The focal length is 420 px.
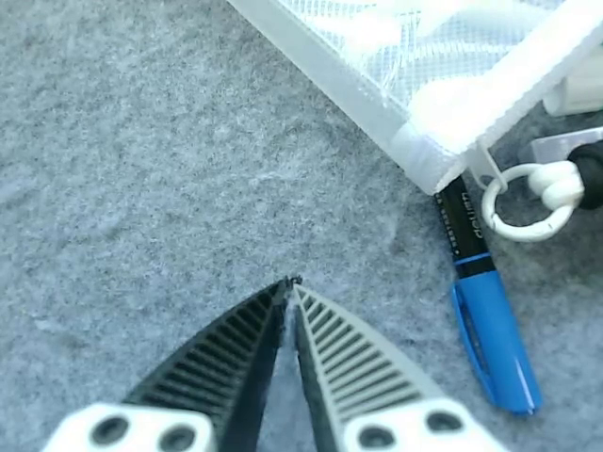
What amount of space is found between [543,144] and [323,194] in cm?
6.9

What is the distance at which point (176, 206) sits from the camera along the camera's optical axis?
16.1cm

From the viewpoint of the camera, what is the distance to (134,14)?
0.18 meters

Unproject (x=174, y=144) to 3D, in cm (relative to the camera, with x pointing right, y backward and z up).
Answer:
(-4.9, -16.6, 3.2)

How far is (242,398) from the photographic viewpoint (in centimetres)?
8.5

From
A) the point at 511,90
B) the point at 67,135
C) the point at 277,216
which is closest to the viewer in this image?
the point at 511,90

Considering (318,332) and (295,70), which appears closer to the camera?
(318,332)

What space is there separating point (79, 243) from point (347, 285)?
0.11 metres

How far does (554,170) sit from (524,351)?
0.05 metres

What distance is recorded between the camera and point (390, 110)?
4.49 inches

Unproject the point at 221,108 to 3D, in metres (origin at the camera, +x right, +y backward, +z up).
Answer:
(-0.030, -0.164, 0.045)

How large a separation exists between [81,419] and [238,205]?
9.4cm

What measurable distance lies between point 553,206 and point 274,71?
106 mm

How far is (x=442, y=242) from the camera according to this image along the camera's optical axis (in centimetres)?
13.8

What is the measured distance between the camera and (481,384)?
5.05 inches

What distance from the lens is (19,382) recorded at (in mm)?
161

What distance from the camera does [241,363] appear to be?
9.3cm

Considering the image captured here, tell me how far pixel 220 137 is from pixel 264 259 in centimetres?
5.0

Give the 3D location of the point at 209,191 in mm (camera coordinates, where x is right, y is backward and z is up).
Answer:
(-34, -159, 13)

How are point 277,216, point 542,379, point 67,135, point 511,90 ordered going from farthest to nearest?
point 67,135, point 277,216, point 542,379, point 511,90

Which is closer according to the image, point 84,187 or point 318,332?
point 318,332

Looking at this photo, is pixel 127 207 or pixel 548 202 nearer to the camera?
pixel 548 202

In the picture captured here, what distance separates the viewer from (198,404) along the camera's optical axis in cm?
8.0
